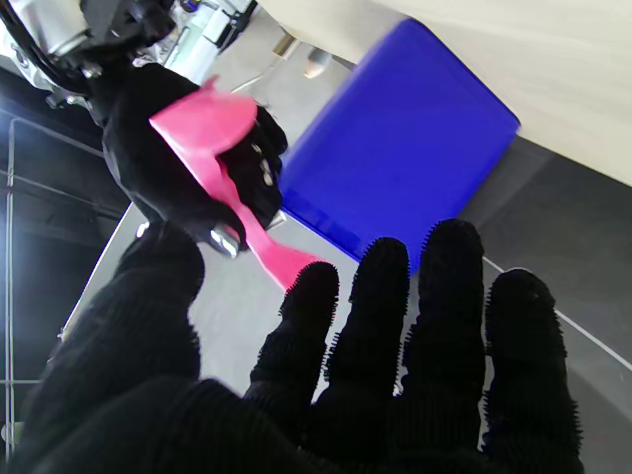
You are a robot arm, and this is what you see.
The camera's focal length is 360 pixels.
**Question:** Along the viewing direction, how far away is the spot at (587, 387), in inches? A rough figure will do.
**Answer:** 15 inches

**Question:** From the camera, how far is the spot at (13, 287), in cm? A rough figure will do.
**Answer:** 297 centimeters

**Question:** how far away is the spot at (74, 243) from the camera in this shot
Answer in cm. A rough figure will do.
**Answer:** 405 centimeters

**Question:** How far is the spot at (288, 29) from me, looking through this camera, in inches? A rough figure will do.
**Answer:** 33 inches

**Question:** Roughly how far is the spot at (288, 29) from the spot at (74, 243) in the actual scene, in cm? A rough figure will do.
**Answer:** 418 centimeters

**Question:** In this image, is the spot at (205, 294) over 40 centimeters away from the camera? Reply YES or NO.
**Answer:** YES

